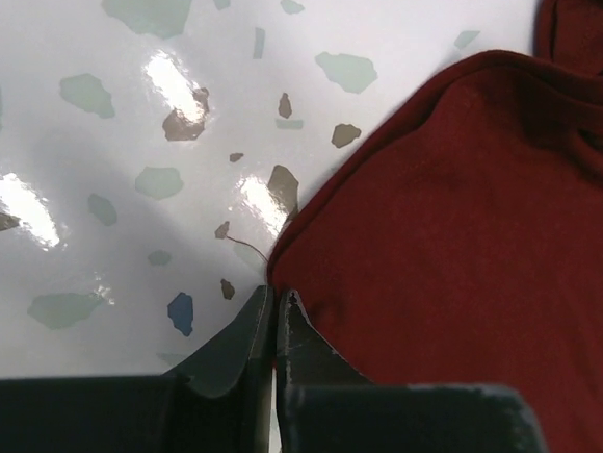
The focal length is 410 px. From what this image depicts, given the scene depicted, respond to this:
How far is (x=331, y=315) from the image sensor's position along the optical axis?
0.157 m

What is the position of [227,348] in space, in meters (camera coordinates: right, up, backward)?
(-0.016, -0.026, -0.088)

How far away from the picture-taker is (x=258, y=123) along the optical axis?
0.143 meters

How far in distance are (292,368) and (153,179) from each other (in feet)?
0.281

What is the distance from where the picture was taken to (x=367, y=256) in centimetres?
16.0

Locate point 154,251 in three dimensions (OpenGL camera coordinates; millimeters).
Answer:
(-50, -8, -137)

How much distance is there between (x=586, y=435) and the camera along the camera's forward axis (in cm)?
21.2

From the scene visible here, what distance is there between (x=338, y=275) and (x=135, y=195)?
0.078m

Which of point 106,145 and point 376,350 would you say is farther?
point 376,350

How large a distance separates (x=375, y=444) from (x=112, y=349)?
129mm

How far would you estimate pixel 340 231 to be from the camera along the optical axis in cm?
15.5

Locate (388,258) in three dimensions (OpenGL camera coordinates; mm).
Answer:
(35, -13, -163)

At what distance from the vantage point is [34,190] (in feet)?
0.405

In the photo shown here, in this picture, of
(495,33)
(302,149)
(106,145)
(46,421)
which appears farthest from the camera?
(495,33)

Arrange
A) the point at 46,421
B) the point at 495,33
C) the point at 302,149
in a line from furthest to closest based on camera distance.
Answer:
the point at 495,33 > the point at 302,149 > the point at 46,421

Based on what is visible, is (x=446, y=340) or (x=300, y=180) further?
(x=446, y=340)

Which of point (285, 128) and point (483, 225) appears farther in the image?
point (483, 225)

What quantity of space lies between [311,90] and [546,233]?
0.426 feet

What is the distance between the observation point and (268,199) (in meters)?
0.147

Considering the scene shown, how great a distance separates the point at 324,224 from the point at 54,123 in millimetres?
95

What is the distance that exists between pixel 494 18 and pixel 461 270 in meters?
0.107

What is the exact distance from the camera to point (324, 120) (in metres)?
0.151

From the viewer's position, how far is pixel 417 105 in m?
0.160
